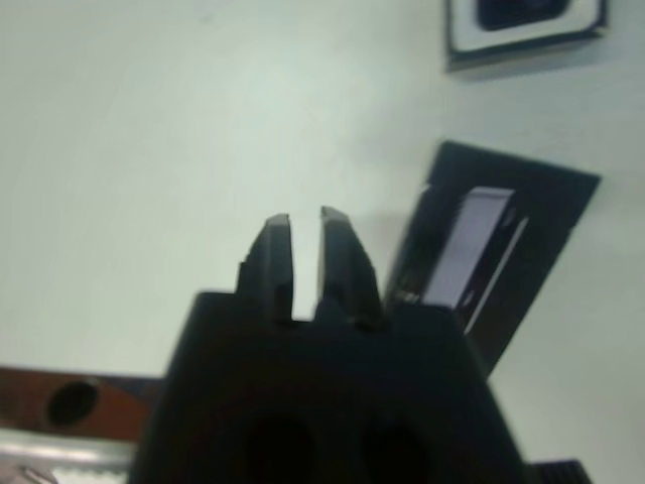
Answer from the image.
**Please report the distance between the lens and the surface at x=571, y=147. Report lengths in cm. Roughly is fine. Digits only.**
12

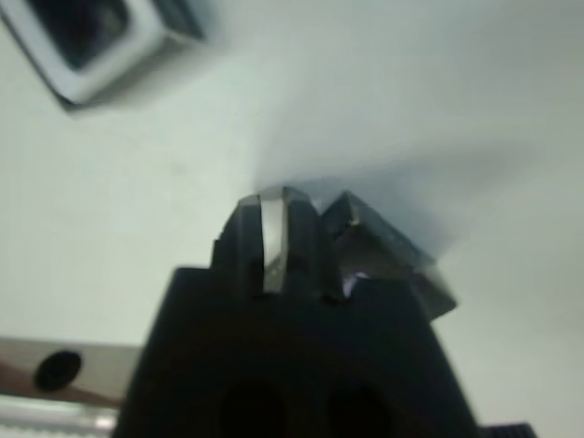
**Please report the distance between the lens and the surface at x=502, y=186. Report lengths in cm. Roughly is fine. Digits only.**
10

